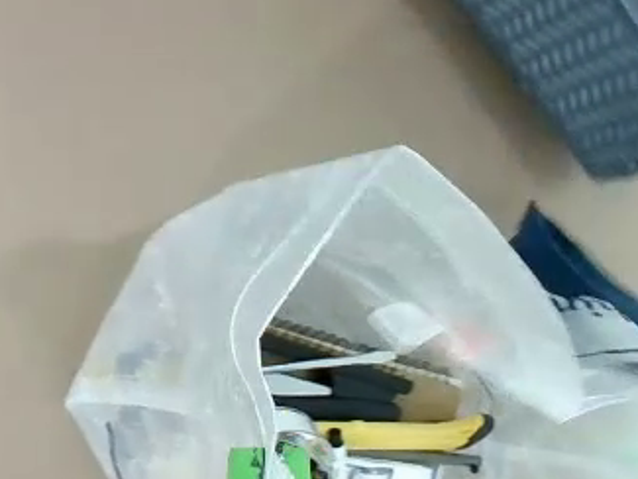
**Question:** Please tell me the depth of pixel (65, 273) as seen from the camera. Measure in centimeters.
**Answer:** 37.7 centimeters or so.

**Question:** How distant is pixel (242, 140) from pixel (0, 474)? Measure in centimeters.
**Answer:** I'd say 24.1 centimeters.

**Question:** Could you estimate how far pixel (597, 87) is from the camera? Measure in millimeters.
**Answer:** The depth is 439 millimeters.

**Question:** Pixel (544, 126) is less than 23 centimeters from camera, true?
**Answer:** no

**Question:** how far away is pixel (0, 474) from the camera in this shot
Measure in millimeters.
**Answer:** It's about 347 millimeters away.

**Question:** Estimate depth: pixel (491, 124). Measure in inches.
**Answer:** Close to 21.0 inches.

